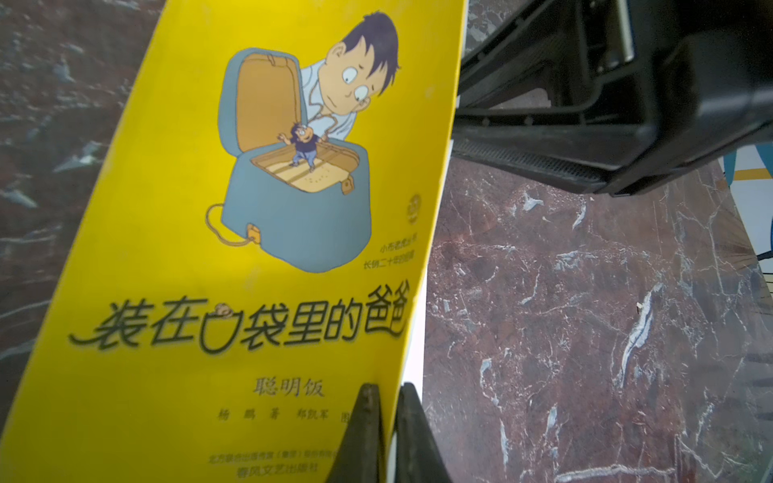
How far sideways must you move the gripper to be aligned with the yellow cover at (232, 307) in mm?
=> Left: 61 mm
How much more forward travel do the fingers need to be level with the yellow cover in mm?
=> Approximately 22 mm
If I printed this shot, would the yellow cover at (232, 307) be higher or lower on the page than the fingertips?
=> Higher
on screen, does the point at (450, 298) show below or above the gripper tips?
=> Above
